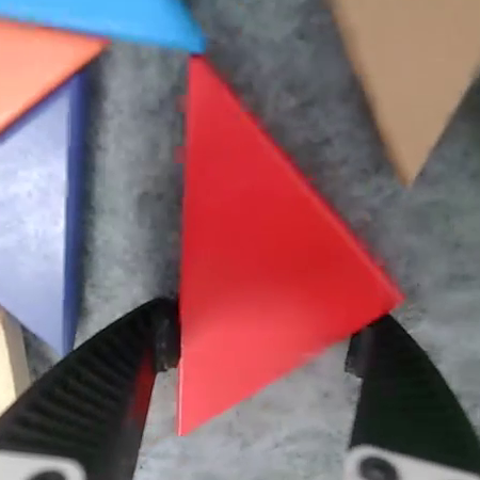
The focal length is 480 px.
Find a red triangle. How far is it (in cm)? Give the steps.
Pixel: (270, 253)
Edge pixels: (182, 245), (362, 249)
Size in pixels = √((362 - 182)² + (249 - 245)²) = 180 px
Actual size ≈ 3.8 cm
Depth = focal length × actual size / size in pixels = 480 × 3.8 / 180 = 10.1 cm
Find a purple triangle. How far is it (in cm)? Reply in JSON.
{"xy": [14, 216], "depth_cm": 10.0}
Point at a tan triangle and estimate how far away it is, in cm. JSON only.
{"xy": [414, 50], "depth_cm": 7.5}
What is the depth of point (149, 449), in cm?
14.2
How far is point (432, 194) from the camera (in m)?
0.101
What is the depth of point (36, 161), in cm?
9.4
